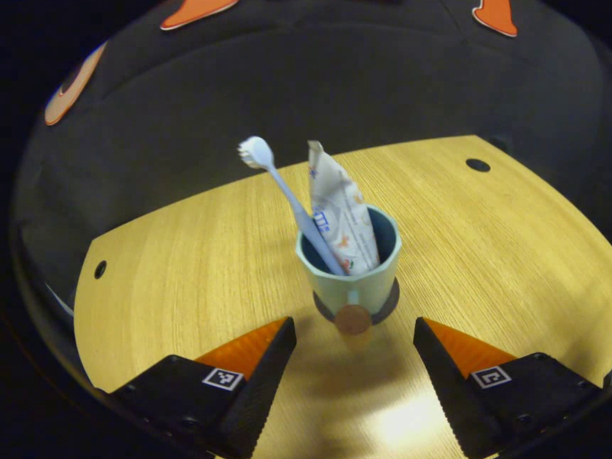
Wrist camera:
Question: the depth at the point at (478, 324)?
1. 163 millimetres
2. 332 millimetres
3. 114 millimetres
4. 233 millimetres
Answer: 1

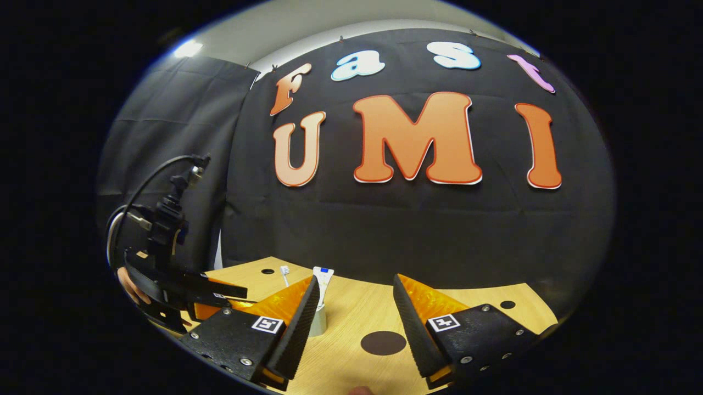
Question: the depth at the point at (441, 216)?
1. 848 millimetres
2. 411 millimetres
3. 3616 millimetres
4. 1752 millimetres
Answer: 2

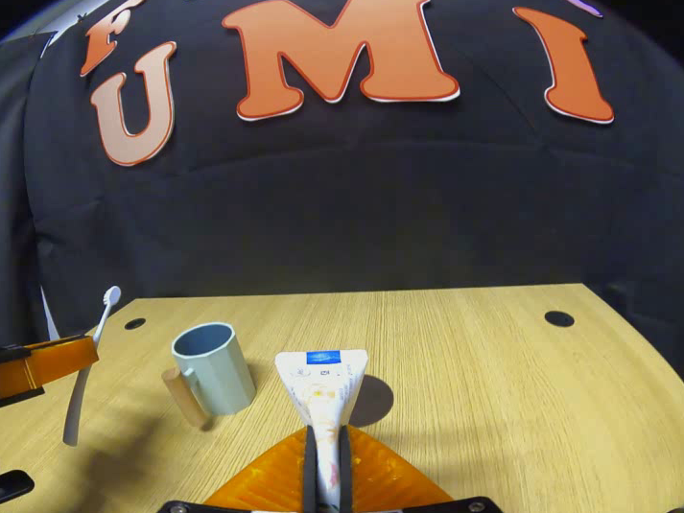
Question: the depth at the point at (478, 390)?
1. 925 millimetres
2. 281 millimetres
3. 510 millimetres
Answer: 2

